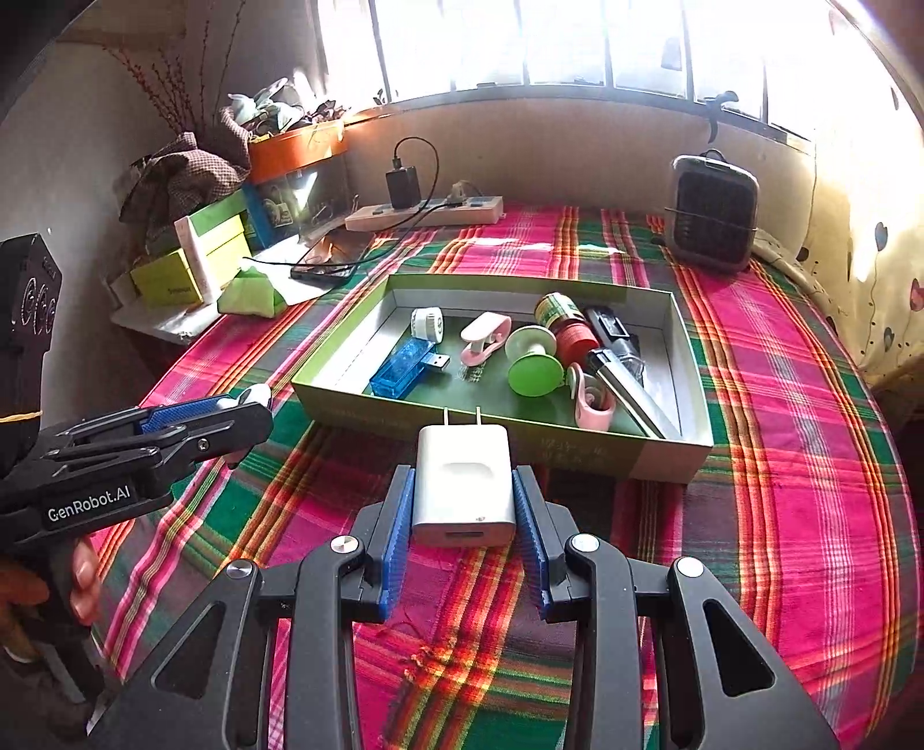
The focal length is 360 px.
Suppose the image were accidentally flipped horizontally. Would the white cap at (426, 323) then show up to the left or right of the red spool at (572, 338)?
Right

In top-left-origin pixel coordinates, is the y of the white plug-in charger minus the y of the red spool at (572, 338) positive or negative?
Positive

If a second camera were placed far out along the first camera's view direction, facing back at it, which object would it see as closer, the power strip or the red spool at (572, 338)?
The power strip

